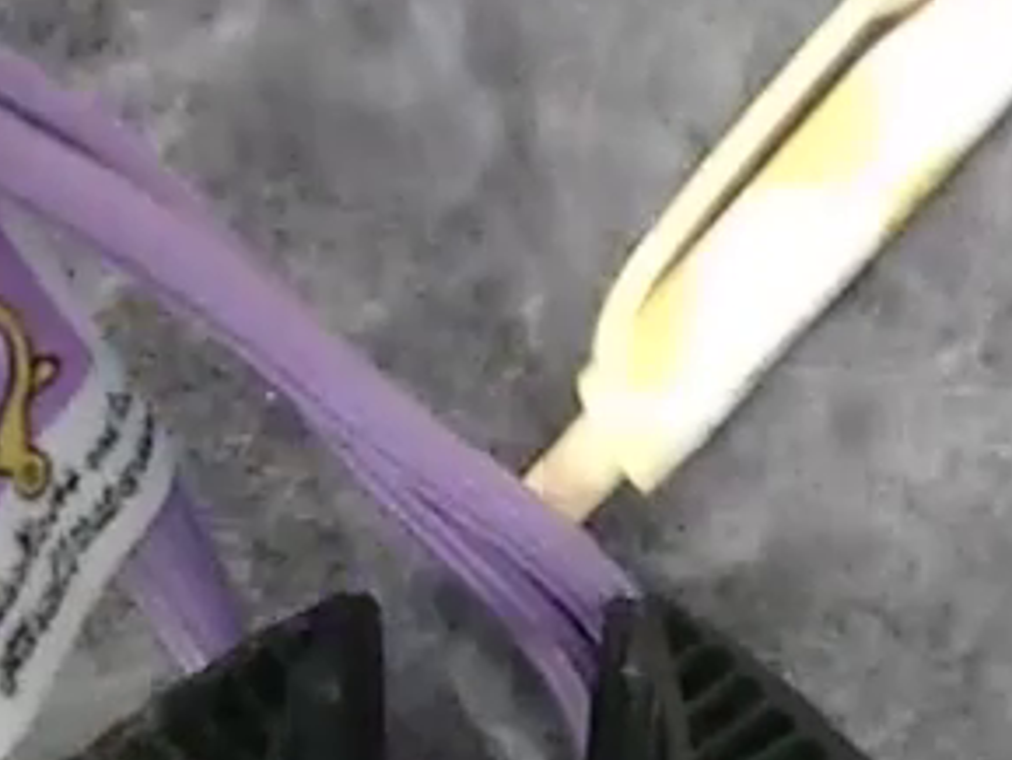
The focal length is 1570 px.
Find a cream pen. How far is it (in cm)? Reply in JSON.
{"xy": [950, 26], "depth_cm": 12.3}
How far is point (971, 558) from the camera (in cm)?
13.1
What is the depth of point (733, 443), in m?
0.132
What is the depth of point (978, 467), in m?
0.131
